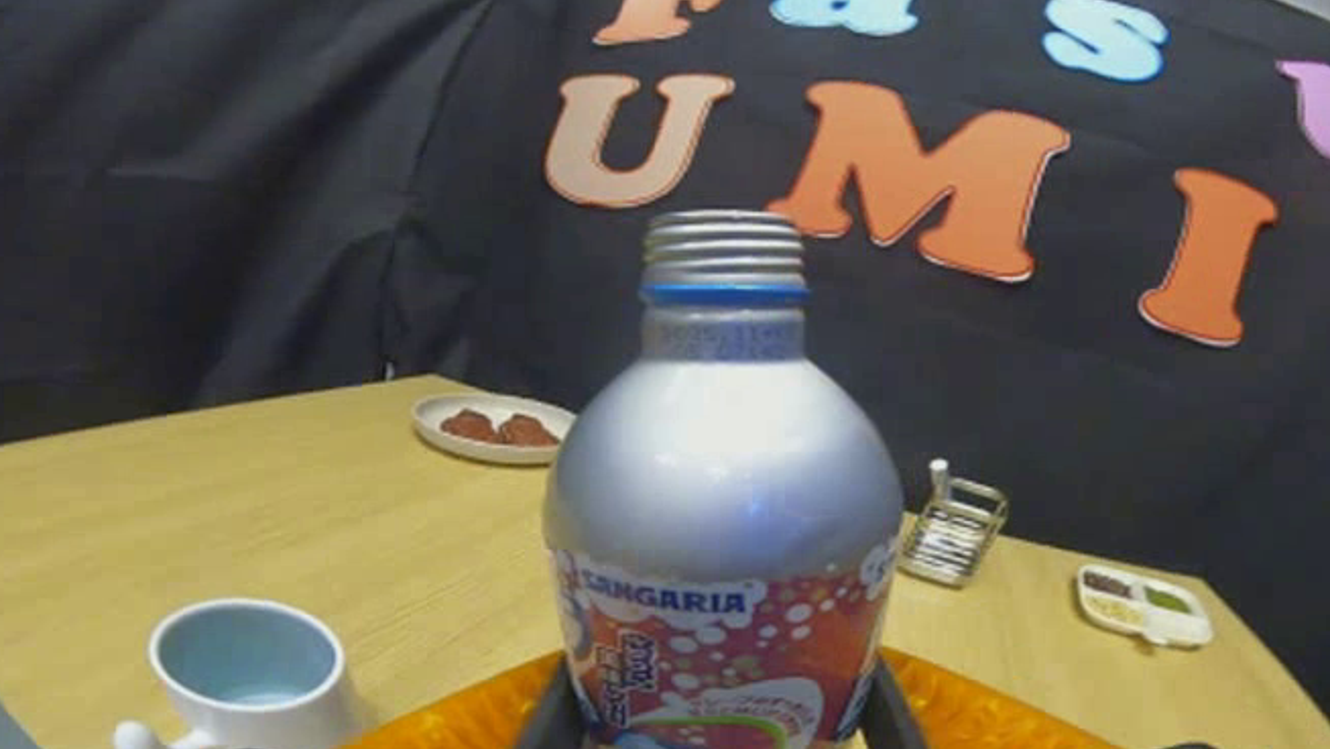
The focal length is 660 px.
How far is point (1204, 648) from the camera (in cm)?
47.7
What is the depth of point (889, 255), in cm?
79.7
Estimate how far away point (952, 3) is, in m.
0.690
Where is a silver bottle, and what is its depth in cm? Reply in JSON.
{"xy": [729, 491], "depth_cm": 10.1}
